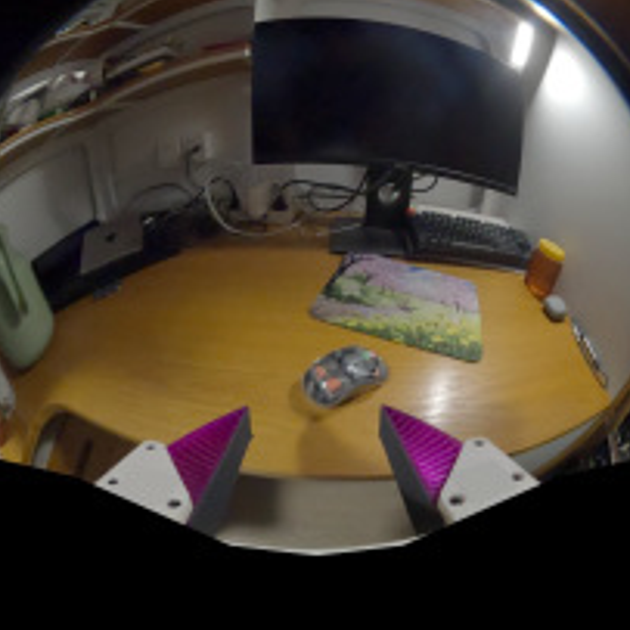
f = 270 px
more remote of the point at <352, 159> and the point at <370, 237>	The point at <370, 237>
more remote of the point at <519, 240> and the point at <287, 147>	The point at <519, 240>
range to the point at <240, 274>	48.4 cm
